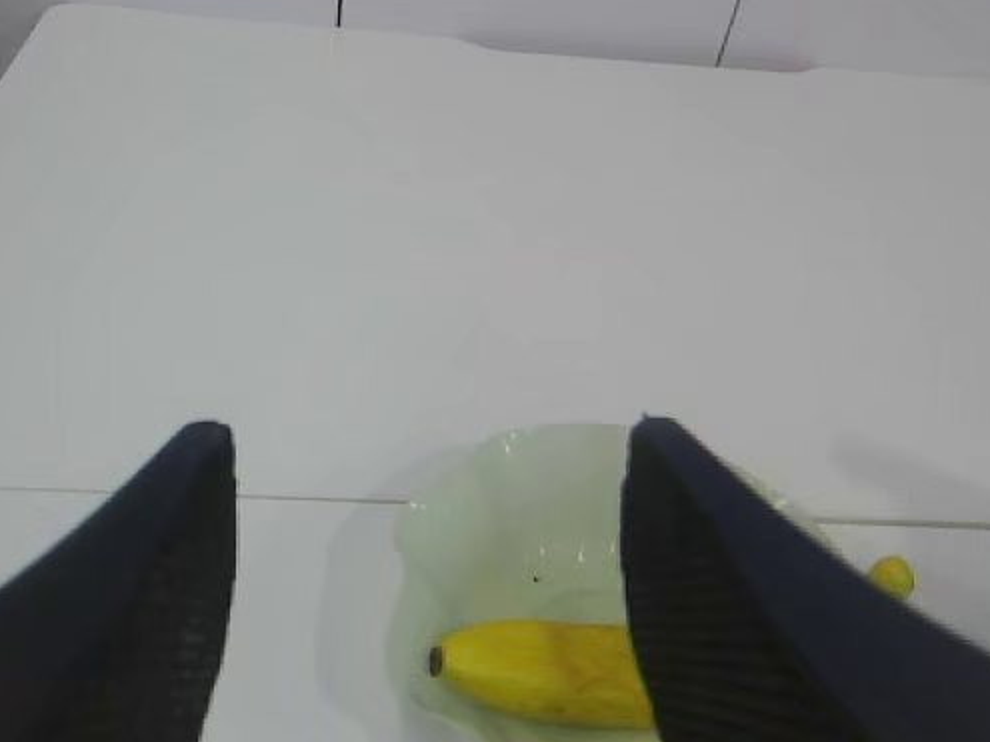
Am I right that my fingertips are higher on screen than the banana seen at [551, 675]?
Yes.
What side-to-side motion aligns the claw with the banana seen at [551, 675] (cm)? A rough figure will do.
Roughly 5 centimetres right.
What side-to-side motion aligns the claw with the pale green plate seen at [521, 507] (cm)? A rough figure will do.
Roughly 5 centimetres right.
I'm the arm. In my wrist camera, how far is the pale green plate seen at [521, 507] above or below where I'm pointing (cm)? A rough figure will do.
Just 23 centimetres down.
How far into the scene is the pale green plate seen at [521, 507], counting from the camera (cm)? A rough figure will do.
The pale green plate seen at [521, 507] sits about 48 centimetres away.
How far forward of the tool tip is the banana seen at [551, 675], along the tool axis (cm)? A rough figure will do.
21 centimetres from the fingertips.
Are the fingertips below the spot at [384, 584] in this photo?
No.
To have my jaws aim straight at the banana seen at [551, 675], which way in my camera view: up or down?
Move the hand down.
